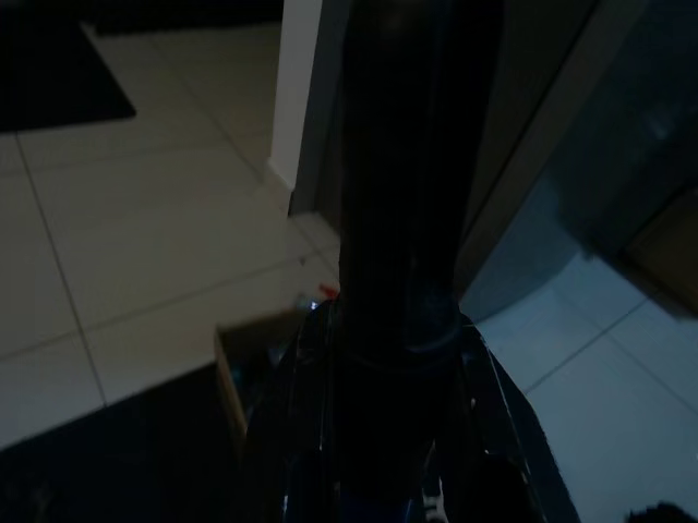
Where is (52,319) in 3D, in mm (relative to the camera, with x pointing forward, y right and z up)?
(822, -568, -108)

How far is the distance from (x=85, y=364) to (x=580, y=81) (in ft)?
3.012

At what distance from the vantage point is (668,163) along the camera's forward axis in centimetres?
90.1

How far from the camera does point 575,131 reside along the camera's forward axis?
603 millimetres

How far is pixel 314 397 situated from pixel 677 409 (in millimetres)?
1248

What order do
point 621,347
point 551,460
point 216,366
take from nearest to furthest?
point 551,460
point 216,366
point 621,347

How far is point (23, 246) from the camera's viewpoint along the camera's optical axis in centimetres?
90.7

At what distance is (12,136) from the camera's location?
112.0cm

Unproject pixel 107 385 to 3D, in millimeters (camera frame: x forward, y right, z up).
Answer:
(761, -429, -216)

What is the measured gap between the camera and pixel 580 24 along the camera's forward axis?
1.765ft

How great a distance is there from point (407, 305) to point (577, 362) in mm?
1113

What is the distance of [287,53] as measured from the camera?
0.931 m

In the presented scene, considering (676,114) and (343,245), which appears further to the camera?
(676,114)

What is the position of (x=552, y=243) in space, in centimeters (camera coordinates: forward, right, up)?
(87.2, 40.5, 3.9)

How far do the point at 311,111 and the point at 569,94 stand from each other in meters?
0.524

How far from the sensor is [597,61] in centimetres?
53.7

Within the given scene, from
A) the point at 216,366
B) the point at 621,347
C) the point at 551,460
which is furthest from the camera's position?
the point at 621,347

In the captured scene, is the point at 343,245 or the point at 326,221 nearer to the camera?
the point at 343,245

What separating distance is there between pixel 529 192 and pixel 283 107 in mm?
590

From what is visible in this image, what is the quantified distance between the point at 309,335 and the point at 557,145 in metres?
0.631

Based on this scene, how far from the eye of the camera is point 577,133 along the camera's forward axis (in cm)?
61.1

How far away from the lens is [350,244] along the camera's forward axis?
0.203 feet

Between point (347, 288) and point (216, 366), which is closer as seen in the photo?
point (347, 288)
